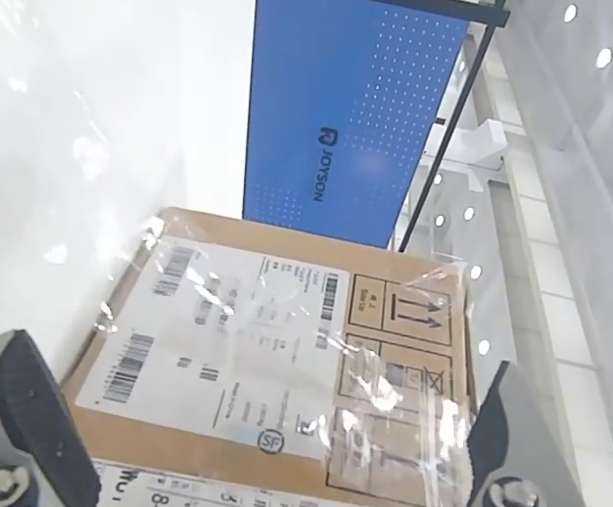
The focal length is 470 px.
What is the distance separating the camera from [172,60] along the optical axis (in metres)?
0.238

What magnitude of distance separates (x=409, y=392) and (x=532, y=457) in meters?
0.101

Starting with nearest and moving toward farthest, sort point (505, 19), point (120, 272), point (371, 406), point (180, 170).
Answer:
point (371, 406), point (120, 272), point (180, 170), point (505, 19)

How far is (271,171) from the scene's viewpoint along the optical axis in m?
2.403

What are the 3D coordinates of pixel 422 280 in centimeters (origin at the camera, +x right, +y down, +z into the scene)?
(5.8, 1.4, 24.1)

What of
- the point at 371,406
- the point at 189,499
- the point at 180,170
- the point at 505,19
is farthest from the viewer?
the point at 505,19

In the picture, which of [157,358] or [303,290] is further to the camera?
[303,290]

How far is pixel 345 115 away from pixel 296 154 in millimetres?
287

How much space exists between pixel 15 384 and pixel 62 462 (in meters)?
0.019

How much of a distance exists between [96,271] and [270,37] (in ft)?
6.820

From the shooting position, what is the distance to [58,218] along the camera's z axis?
15.5 centimetres

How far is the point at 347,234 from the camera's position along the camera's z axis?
2551 mm

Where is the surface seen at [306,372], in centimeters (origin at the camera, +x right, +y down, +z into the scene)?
(0.1, 4.8, 18.9)

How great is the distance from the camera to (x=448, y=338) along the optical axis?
21.4cm

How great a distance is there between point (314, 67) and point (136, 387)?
6.911 ft

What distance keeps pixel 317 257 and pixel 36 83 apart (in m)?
0.147

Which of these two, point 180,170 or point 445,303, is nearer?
point 445,303

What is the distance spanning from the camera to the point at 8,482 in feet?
0.220

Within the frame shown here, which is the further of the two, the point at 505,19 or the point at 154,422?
the point at 505,19

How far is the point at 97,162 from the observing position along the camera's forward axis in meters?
0.178

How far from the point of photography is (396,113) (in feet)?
7.078

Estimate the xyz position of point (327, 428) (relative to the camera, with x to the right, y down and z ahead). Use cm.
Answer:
(0.9, 6.6, 17.1)

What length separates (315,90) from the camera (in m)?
2.162
